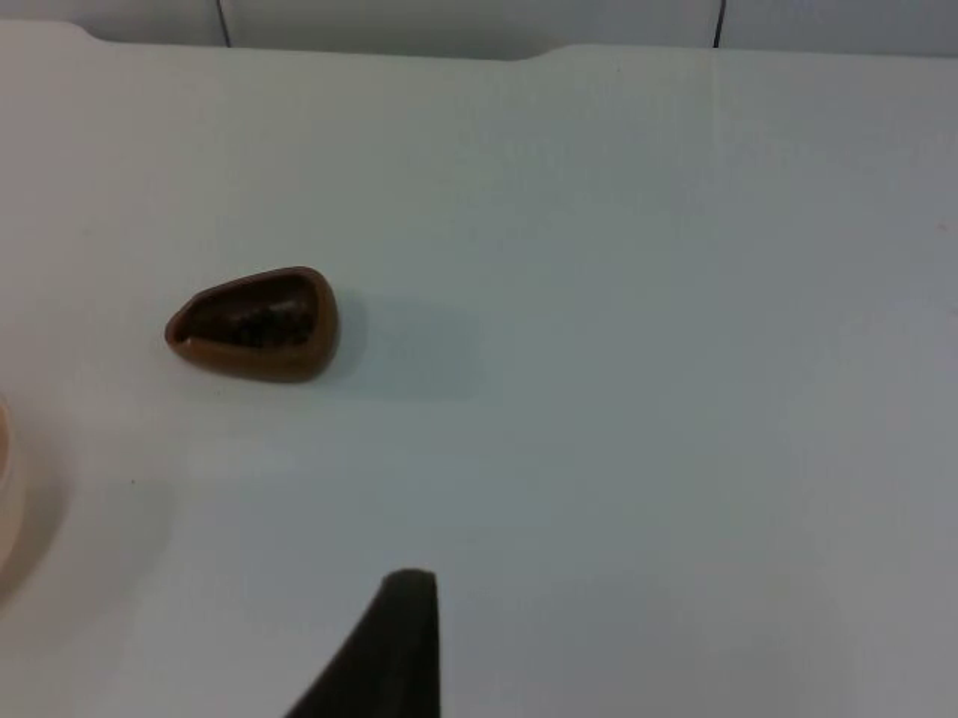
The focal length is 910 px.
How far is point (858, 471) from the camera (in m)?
0.458
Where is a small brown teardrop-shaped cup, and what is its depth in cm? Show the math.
Position in the image: (267, 325)
Edge pixels: (168, 324), (337, 324)
Apparent size = 337 - 168 = 169 px
Actual size ≈ 9.3 cm
Depth = focal length · actual size / apparent size = 910 · 9.3 / 169 = 50.1 cm
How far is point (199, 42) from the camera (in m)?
0.769
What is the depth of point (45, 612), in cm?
42.2
